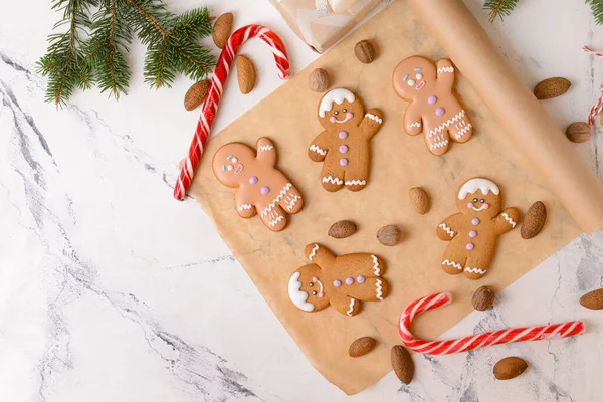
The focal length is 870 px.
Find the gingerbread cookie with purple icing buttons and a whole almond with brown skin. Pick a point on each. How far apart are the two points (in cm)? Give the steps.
Gingerbread cookie with purple icing buttons: pixel (344, 141), depth ~ 62.3 cm
Whole almond with brown skin: pixel (402, 364), depth ~ 61.8 cm
Gap in the image plane ~ 16.3 cm
Depth gap = 62.3 - 61.8 = 0.5 cm
Total distance = sqrt(gap in the image plane**2 + depth gap**2) = sqrt(16.3**2 + 0.5**2) = 16.3 cm
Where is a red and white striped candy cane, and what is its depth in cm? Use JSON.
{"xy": [476, 338], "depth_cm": 61.6}
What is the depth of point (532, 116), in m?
0.592
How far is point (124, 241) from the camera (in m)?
0.644
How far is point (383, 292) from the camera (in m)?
0.620
